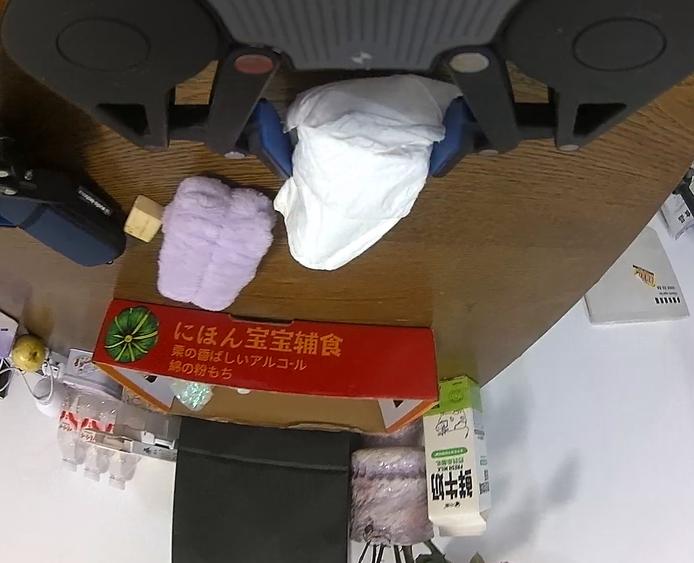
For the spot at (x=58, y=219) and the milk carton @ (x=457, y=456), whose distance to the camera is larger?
The milk carton @ (x=457, y=456)
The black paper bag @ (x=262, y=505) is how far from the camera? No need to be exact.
44 cm
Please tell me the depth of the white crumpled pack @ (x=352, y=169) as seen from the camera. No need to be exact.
13 cm
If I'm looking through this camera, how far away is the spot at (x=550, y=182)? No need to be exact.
18 cm
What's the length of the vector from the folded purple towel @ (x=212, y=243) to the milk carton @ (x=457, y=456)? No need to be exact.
42 cm
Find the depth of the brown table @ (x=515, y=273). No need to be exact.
26 cm
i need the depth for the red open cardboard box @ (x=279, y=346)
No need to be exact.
32 cm
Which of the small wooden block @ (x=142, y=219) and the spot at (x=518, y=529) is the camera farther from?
The spot at (x=518, y=529)
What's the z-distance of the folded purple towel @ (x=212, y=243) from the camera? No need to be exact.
17 cm
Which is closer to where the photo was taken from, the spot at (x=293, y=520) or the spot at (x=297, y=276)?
The spot at (x=297, y=276)
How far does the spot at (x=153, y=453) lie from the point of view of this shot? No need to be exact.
47 cm
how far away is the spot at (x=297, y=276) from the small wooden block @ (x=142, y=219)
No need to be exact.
12 cm
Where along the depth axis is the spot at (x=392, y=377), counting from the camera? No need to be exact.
31 cm
